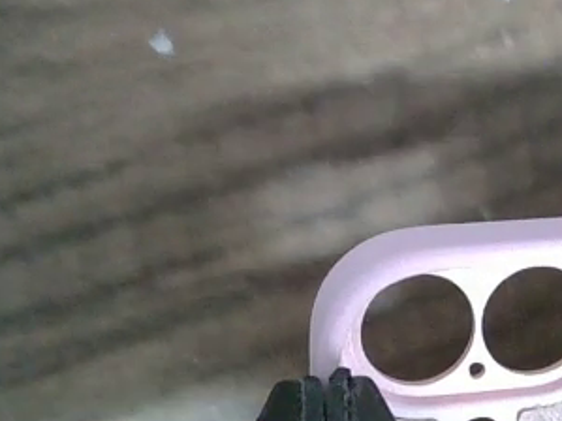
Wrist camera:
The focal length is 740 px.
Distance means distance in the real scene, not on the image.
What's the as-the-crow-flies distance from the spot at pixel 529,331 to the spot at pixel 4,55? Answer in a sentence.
The actual distance between the spot at pixel 529,331 and the spot at pixel 4,55 is close to 10.3 cm.
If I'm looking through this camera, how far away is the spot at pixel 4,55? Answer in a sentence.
Along the camera's viewing axis, the spot at pixel 4,55 is 11.7 cm out.
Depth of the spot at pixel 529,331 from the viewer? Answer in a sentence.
The distance between the lens and the spot at pixel 529,331 is 13.6 cm.
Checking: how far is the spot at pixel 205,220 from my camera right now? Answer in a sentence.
Relative to the camera, the spot at pixel 205,220 sits at a depth of 12.5 cm.
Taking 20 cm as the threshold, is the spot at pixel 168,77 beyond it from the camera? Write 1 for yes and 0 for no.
0
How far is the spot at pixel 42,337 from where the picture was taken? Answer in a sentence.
The depth of the spot at pixel 42,337 is 12.3 cm.
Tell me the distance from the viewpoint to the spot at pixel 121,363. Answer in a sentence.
The depth of the spot at pixel 121,363 is 12.6 cm.
